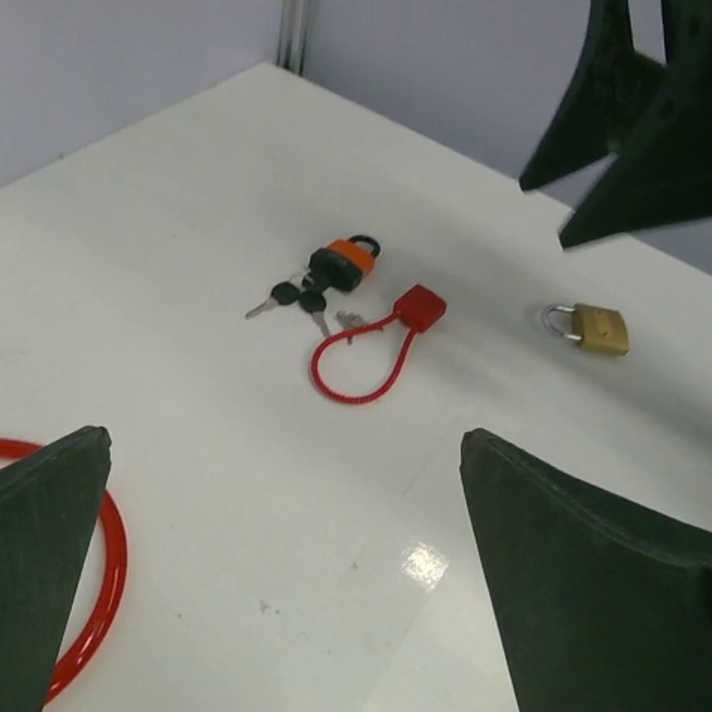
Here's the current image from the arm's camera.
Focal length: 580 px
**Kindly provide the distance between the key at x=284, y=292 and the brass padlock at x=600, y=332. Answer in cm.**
approx 27.0 cm

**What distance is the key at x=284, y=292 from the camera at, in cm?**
About 49.2 cm from the camera.

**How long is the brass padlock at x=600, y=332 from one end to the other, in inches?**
My estimate is 2.7 in.

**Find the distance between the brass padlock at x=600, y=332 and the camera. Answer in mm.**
Its depth is about 491 mm.

